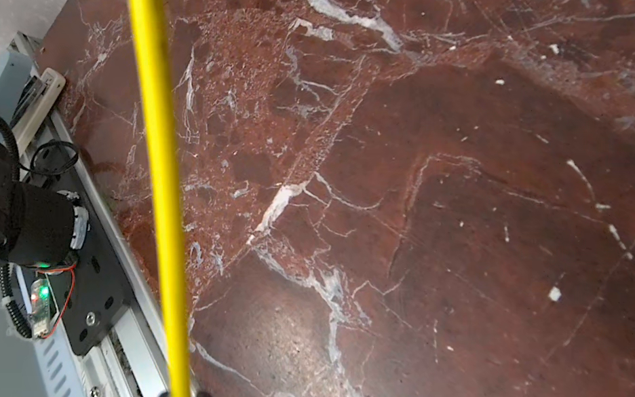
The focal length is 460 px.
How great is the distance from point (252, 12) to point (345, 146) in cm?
13.5

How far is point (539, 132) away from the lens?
25.7 cm

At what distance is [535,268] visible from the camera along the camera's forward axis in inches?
9.72

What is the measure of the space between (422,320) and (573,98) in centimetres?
12.1

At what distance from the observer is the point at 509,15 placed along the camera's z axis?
0.899 feet

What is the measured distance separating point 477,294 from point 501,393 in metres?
0.039

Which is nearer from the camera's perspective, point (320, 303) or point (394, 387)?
point (394, 387)

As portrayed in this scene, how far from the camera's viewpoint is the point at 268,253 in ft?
0.985

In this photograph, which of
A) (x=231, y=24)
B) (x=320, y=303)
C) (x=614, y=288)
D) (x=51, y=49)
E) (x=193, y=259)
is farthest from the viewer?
(x=51, y=49)

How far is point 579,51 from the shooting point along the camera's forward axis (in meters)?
0.258

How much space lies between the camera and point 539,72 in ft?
0.862

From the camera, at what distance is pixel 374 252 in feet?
0.902

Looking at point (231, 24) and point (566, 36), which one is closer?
point (566, 36)

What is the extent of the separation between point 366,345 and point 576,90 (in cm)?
15.2

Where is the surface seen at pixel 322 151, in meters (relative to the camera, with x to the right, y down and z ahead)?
(0.000, -0.028, 0.300)

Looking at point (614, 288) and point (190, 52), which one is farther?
point (190, 52)

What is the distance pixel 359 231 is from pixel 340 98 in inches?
3.13

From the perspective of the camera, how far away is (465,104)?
0.896 feet

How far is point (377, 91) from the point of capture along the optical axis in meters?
0.294

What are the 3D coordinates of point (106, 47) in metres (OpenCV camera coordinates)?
(-0.215, -0.145, 0.423)

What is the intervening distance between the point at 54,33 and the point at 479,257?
486 mm

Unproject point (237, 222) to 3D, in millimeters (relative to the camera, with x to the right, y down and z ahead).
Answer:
(-57, 16, 314)

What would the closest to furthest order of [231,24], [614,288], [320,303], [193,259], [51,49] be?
[614,288] < [320,303] < [193,259] < [231,24] < [51,49]
